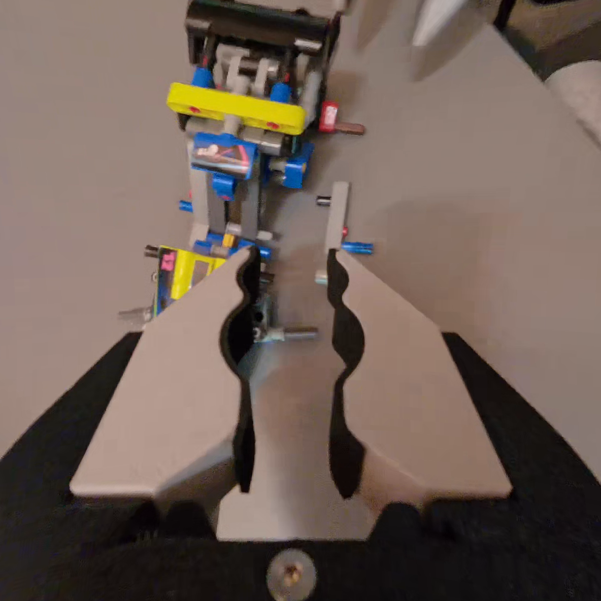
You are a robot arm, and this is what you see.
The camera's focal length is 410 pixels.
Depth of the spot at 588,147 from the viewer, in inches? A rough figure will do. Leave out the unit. 8
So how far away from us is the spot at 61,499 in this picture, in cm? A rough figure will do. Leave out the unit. 6
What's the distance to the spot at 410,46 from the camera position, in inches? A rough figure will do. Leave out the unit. 9
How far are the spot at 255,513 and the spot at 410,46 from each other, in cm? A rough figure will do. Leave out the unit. 26
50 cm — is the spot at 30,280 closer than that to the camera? Yes.
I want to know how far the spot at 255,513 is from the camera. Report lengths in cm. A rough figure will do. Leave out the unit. 19
